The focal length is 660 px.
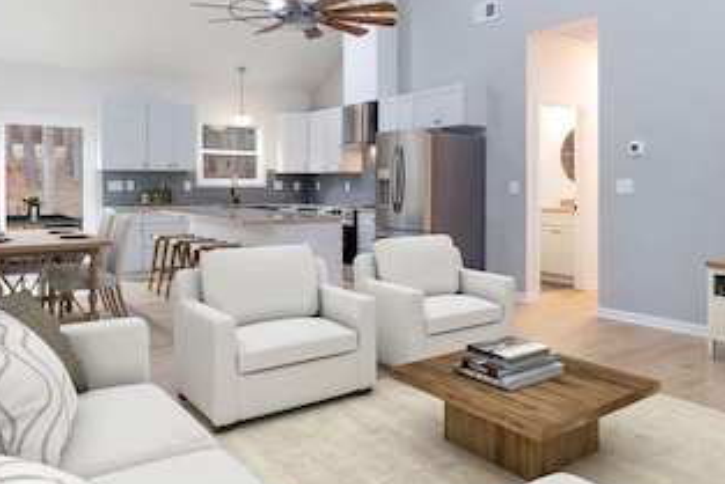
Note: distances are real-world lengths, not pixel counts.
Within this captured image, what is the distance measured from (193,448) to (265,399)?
121 centimetres

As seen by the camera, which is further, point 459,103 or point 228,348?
point 459,103

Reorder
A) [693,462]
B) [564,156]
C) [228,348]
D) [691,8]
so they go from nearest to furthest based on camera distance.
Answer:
[693,462] < [228,348] < [691,8] < [564,156]

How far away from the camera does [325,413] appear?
11.2ft

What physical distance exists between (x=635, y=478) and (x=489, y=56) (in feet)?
15.5

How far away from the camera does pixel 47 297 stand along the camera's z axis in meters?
6.08

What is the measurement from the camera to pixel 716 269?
152 inches

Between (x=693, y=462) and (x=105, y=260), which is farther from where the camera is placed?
(x=105, y=260)

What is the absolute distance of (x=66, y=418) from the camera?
2.10 metres

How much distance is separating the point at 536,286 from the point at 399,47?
10.7 ft

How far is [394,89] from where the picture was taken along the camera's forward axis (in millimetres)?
7589

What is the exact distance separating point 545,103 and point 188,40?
15.0ft

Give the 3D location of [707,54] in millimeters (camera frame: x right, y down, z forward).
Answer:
(2497, -1360, 4296)

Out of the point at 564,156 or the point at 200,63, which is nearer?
the point at 564,156

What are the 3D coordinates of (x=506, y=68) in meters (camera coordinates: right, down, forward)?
(1.40, -1.69, 6.10)

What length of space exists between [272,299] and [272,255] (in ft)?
0.80

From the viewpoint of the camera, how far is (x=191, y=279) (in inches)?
144

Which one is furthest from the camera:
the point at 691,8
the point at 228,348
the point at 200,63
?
the point at 200,63

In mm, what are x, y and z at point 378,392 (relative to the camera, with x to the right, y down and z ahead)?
(118, 798, 3649)

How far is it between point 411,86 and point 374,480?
18.1ft

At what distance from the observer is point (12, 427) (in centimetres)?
186

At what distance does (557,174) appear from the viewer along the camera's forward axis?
7286 mm

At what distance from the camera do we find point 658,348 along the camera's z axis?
4.23 metres
